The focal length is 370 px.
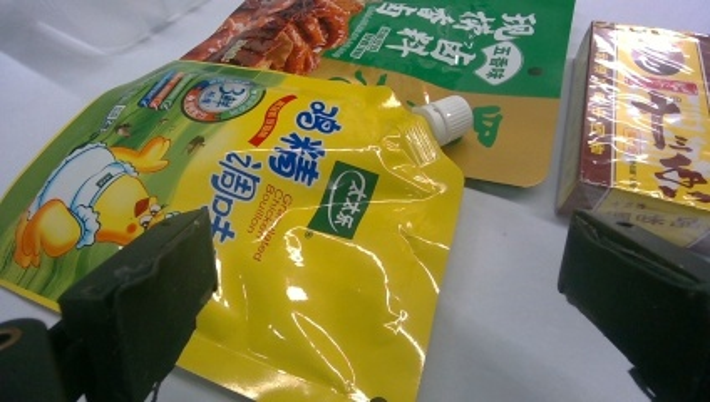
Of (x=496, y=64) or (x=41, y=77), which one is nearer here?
(x=496, y=64)

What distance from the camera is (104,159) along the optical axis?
164 mm

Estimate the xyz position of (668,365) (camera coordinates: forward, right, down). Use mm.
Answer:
(62, 54, 29)

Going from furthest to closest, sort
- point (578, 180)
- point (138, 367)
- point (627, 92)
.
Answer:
point (627, 92) → point (578, 180) → point (138, 367)

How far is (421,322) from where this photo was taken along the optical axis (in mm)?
122

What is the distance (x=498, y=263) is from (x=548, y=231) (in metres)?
0.028

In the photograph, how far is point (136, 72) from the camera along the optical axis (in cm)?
24.4

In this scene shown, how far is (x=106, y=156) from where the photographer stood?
6.49 inches

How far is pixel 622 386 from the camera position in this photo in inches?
4.68

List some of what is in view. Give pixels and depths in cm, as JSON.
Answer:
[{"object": "pouch", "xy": [318, 252], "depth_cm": 13.5}]

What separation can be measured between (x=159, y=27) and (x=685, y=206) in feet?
1.093

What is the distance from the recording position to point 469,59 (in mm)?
210

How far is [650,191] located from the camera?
0.131 meters

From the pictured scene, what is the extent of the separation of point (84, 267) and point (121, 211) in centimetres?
2.4

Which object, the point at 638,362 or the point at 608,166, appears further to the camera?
the point at 608,166

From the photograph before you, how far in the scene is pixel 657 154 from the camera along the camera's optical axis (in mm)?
141

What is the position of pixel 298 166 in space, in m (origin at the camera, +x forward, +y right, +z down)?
(0.151, -0.023, -0.014)

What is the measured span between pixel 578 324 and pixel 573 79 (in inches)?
5.28
